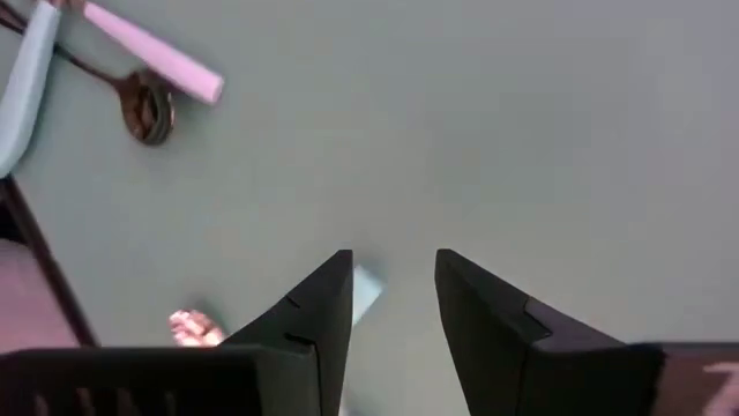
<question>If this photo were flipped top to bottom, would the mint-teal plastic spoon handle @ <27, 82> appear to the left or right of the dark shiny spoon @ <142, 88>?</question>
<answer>left</answer>
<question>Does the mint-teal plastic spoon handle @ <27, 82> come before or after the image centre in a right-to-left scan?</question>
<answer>after</answer>
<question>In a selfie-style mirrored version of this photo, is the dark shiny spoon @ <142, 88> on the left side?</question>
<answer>no</answer>
